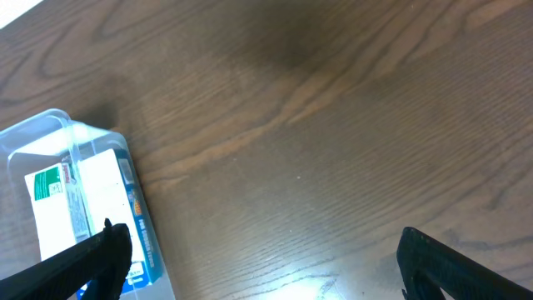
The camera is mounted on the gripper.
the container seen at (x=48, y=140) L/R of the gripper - left
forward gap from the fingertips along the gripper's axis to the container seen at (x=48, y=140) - 8.7 in
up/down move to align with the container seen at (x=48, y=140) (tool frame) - down by 2.1 in
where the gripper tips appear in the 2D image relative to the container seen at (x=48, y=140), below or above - below
